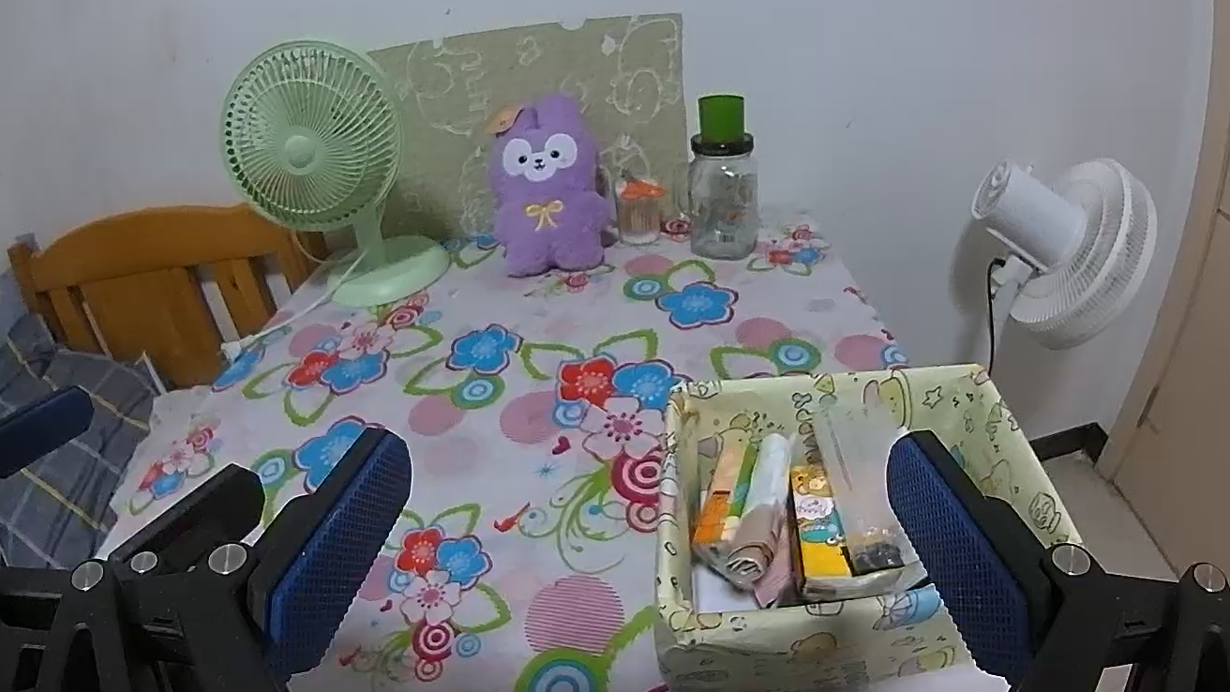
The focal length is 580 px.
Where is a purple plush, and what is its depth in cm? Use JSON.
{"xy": [549, 209], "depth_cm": 66.2}
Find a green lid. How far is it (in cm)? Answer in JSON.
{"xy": [722, 112], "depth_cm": 61.8}
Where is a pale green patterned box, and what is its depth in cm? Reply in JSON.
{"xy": [857, 641], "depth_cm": 19.0}
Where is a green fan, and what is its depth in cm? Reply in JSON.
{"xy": [310, 125], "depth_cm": 50.4}
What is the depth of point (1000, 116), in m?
0.756
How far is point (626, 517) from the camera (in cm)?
36.0
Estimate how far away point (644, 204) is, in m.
0.716
